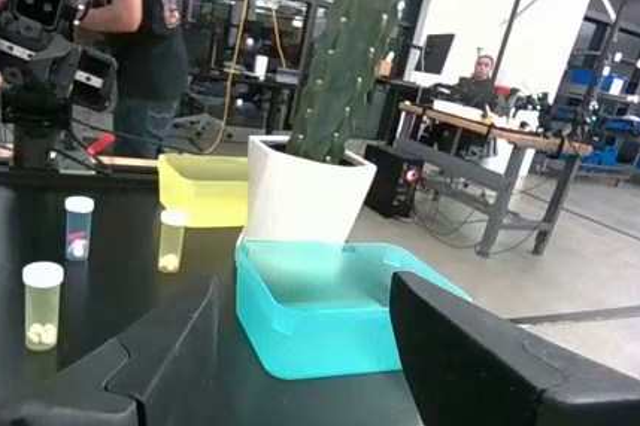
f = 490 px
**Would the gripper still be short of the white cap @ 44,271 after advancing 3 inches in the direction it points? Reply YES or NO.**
YES

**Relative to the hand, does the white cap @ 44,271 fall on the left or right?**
left

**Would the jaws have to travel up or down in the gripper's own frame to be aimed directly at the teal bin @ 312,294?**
down

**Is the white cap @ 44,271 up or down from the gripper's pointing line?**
down

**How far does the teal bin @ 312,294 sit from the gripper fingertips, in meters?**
0.380

